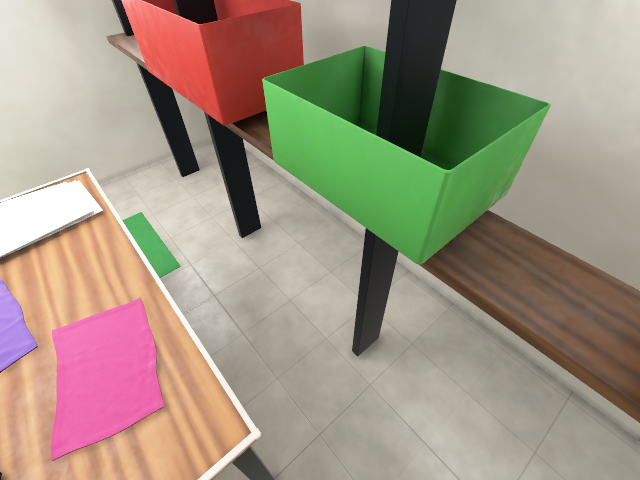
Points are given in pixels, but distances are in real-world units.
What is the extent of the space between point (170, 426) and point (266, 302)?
108.2cm

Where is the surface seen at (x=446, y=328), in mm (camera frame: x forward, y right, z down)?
(1662, 640, 448)

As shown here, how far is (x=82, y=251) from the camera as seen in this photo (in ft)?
3.513

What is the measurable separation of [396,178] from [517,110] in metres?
0.338

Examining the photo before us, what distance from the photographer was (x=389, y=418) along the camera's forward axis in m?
1.383

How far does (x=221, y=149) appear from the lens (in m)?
1.672

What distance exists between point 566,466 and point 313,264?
141.0 cm

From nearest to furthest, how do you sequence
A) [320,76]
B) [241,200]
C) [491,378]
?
1. [320,76]
2. [491,378]
3. [241,200]

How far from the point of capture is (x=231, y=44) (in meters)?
0.928

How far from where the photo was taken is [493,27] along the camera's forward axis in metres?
1.001

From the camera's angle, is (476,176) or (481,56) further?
(481,56)

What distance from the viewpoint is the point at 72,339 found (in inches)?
33.55

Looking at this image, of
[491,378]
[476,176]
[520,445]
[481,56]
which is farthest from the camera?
[491,378]

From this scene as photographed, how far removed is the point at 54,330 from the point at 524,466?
5.449ft

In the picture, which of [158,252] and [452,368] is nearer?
[452,368]

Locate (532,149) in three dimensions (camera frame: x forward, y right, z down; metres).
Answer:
(1.085, 0.702, -0.299)

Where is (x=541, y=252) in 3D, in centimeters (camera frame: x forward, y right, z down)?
(70.8, 47.7, 2.7)

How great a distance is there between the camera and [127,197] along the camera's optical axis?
244.7 centimetres

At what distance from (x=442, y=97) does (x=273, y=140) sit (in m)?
0.428

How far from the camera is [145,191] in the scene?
8.180 ft

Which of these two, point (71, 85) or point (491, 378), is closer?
point (491, 378)

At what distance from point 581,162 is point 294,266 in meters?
1.406

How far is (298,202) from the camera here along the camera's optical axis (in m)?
2.367
